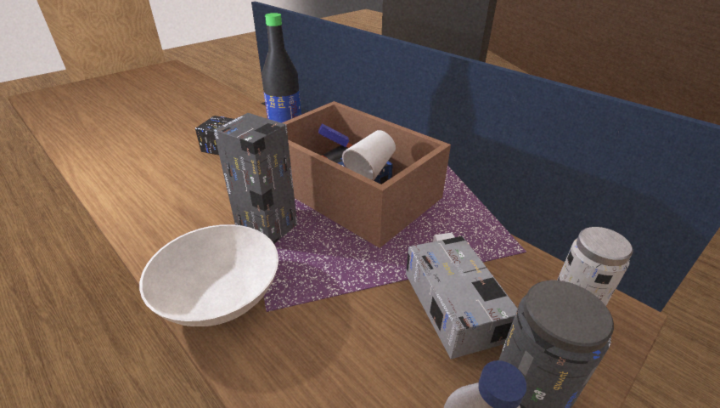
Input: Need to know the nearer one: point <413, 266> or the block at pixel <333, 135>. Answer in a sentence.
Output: The closer one is point <413, 266>.
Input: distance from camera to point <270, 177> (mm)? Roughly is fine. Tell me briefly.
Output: 637 mm, roughly.
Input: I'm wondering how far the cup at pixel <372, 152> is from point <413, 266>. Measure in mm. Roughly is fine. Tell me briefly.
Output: Roughly 215 mm in a straight line.
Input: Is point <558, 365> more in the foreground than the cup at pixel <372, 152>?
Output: yes
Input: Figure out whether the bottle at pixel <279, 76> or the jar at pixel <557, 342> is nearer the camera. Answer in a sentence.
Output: The jar is closest.
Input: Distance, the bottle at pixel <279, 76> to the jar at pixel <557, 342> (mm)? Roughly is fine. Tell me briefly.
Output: About 688 mm, straight-line.
